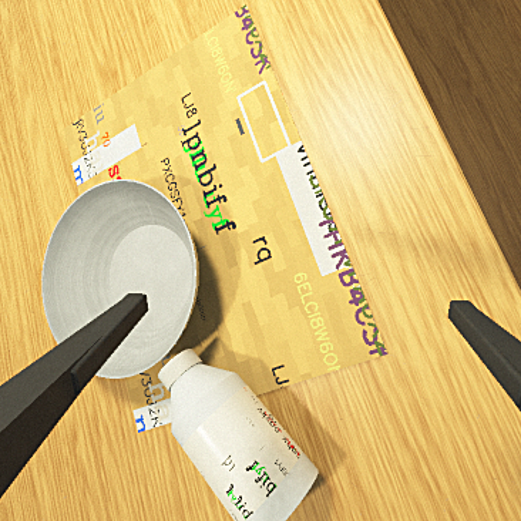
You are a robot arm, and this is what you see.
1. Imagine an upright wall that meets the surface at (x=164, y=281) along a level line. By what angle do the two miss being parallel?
About 90°.
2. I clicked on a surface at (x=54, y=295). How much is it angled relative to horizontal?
About 62°.
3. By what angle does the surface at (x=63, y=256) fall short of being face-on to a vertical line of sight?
About 58°.
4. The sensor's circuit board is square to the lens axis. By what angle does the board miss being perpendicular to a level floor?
About 66°.
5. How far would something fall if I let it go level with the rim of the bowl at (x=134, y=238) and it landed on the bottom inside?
About 4.0 cm.
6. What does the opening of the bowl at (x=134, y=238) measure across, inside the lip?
About 15.0 cm.
